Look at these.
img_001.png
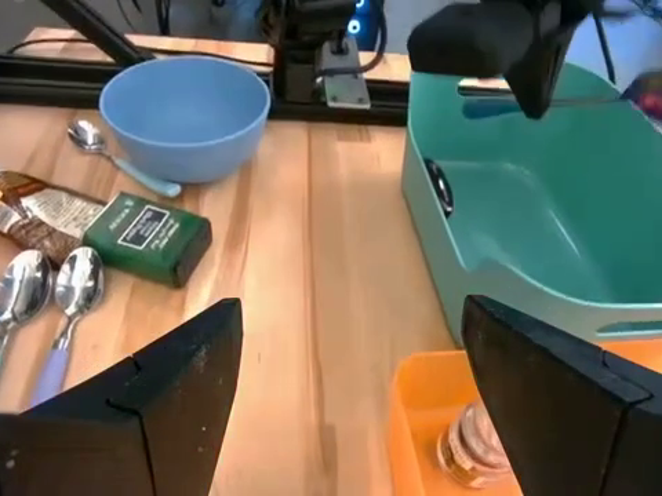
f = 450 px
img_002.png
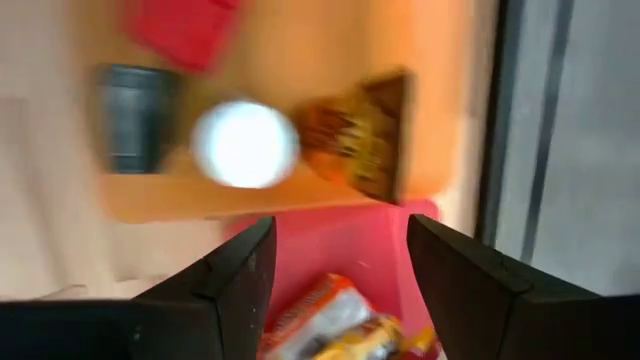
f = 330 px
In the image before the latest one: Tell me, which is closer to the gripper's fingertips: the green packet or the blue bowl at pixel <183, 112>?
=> the green packet
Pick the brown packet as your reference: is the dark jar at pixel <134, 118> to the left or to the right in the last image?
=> left
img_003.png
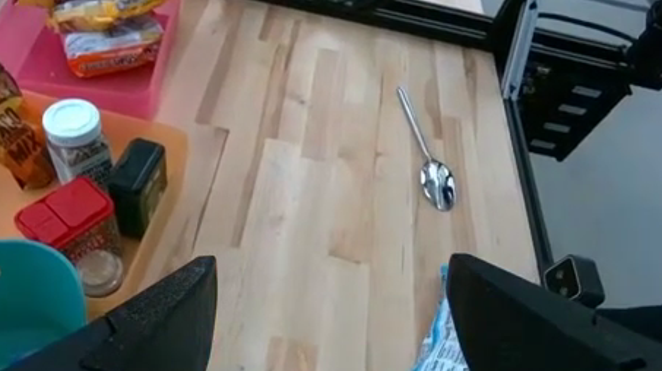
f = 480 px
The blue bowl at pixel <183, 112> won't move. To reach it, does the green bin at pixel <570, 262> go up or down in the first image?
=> up
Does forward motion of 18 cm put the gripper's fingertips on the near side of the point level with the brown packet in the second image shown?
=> nope
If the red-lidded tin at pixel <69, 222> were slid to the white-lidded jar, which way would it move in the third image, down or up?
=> up
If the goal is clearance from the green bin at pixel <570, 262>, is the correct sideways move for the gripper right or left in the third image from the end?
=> left
